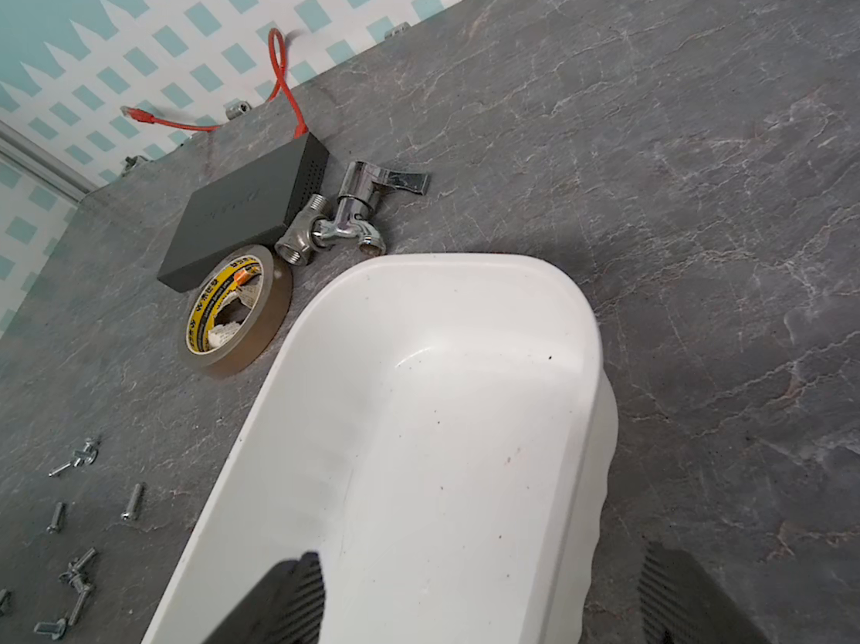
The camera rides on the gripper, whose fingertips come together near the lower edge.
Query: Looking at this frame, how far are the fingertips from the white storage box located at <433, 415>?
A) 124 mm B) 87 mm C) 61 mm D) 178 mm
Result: D
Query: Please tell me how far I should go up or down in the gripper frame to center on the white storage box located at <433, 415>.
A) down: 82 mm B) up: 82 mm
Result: A
